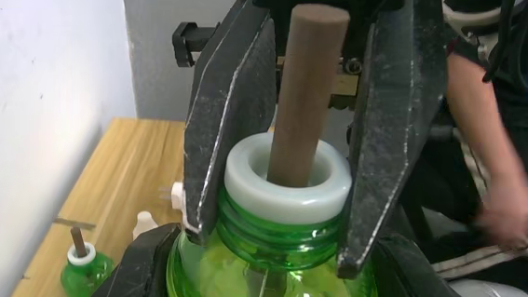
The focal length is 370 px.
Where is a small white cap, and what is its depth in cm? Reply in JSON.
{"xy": [72, 255], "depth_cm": 28.3}
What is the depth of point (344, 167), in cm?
6.5
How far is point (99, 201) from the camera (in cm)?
38.6
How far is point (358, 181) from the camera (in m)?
0.065
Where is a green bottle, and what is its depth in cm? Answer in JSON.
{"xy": [88, 269], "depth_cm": 28.2}
